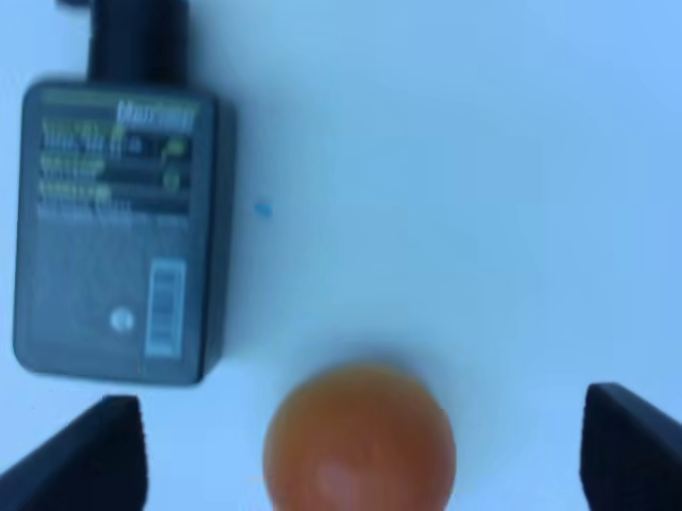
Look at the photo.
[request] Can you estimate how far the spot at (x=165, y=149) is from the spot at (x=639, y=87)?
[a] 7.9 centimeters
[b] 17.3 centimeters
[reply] b
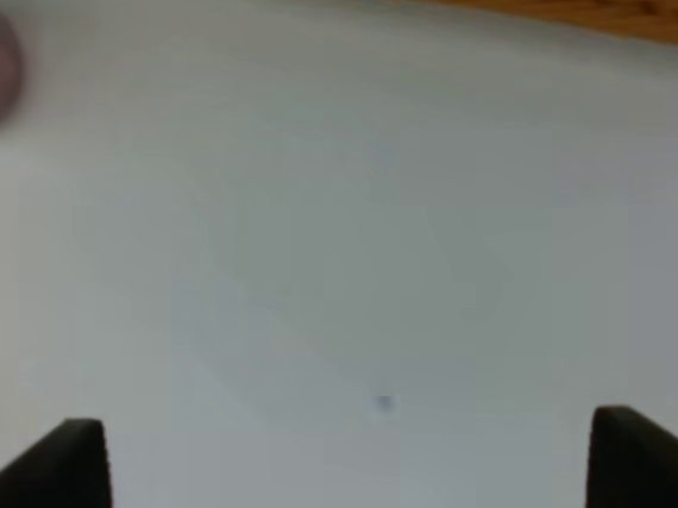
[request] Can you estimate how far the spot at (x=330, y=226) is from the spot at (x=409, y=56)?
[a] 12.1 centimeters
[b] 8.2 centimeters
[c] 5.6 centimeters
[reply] b
